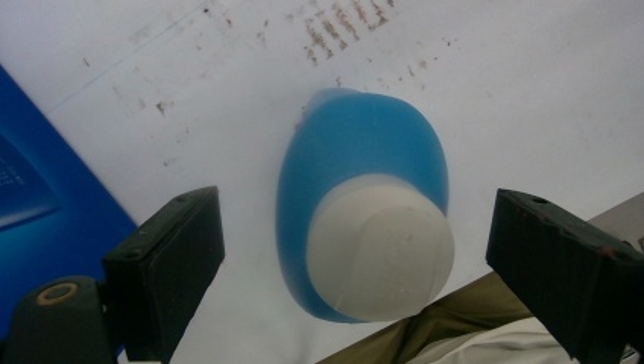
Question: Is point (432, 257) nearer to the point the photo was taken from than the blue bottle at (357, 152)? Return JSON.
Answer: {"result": true}

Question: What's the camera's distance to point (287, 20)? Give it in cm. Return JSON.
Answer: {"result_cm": 22.9}

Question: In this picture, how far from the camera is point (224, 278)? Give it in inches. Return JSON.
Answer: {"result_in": 11.0}

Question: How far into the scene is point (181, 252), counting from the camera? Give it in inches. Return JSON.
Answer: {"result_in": 3.0}

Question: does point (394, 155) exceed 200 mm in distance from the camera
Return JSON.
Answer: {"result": false}

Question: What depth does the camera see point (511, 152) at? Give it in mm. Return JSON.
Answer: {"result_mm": 264}

